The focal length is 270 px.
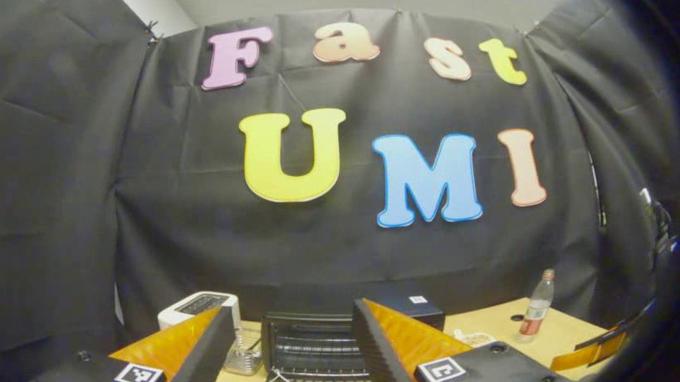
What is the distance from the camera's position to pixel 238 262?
2.469 ft

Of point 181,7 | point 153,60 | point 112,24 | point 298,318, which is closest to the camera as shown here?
point 298,318

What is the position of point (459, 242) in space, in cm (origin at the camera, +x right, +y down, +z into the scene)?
(39.2, 18.6, 78.4)

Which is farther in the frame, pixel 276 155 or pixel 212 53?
pixel 212 53

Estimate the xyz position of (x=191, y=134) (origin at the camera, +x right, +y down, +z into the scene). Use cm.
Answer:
(-53.7, -24.1, 84.2)

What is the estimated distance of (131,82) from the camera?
83.1 centimetres

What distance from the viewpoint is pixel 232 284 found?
744 millimetres

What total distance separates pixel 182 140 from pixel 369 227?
2.451 feet

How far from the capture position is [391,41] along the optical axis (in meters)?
0.963

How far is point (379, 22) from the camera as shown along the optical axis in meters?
1.002

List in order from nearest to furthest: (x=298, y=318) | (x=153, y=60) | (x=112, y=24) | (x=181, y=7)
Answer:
(x=298, y=318), (x=112, y=24), (x=153, y=60), (x=181, y=7)

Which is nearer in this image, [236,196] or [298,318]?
[298,318]

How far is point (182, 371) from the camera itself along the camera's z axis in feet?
0.205

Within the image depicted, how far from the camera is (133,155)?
0.784 metres

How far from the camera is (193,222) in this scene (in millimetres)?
757

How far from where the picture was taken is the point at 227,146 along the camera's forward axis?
0.829 m

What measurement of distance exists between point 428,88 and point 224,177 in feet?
2.688

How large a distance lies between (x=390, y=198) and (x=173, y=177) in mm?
730

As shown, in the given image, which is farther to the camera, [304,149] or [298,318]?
[304,149]

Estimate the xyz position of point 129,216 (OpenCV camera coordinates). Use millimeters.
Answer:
(-748, 111, 734)

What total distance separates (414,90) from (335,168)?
1.513ft

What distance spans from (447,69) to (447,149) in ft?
1.379

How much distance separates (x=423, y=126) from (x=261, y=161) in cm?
56.1
